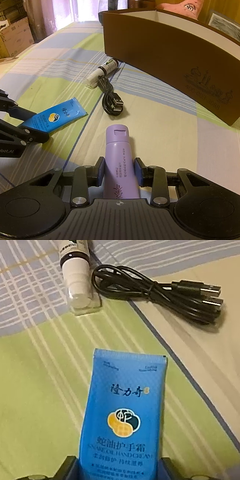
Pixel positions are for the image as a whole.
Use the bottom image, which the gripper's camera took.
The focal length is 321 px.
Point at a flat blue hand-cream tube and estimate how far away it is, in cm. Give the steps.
Location: (121, 431)
Edges: (79, 448), (158, 456)
Size in pixels = √((158 − 79)² + (456 − 448)²) = 79 px
Actual size ≈ 4.0 cm
Distance = focal length × actual size ÷ size in pixels = 321 × 4.0 ÷ 79 = 16.3 cm
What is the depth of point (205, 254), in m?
0.250
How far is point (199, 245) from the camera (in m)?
0.256
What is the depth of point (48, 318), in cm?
22.2
